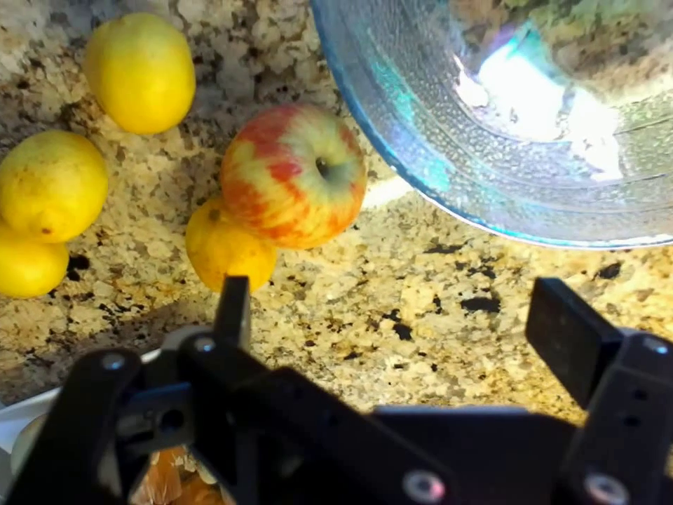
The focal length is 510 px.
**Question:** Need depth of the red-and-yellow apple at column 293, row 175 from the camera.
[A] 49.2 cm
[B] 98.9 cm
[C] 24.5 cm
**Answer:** [C]

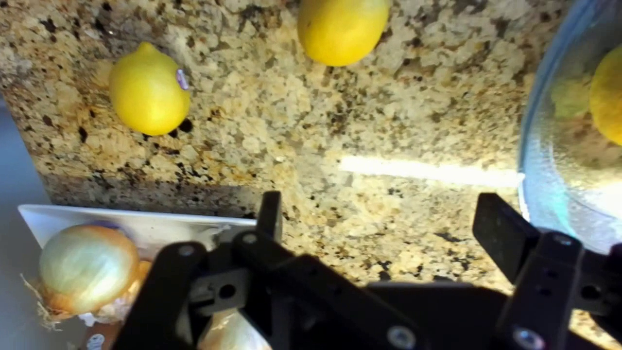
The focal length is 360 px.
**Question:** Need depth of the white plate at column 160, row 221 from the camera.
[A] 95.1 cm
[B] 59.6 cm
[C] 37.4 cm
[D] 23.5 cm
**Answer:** [C]

